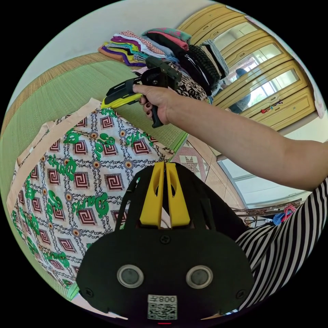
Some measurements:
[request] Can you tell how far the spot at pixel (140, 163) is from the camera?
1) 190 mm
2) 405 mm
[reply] 2
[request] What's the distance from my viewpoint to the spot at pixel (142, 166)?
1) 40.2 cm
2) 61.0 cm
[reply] 1
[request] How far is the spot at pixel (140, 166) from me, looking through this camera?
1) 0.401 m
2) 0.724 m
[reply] 1
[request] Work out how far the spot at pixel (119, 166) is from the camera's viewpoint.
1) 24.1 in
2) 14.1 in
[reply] 2
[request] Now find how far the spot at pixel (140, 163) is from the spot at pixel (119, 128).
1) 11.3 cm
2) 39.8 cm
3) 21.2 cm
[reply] 3
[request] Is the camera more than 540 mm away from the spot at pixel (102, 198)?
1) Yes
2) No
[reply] 2
